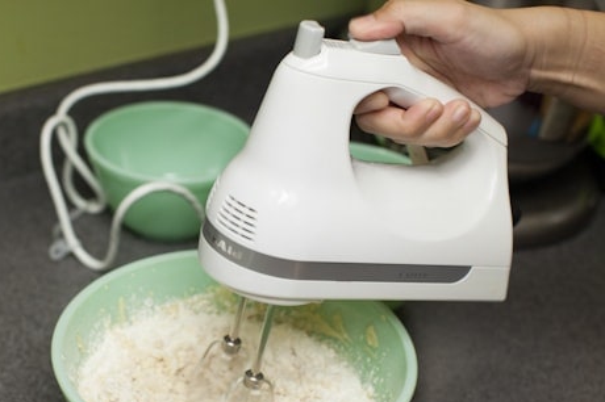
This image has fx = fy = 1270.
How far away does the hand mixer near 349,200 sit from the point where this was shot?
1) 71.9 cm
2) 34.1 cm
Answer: 1) 71.9 cm
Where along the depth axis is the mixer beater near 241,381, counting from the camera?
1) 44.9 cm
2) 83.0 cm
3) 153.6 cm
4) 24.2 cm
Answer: 2) 83.0 cm
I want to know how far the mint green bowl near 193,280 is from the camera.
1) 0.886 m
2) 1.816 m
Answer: 1) 0.886 m
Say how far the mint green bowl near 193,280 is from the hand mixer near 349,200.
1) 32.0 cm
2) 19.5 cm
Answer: 2) 19.5 cm
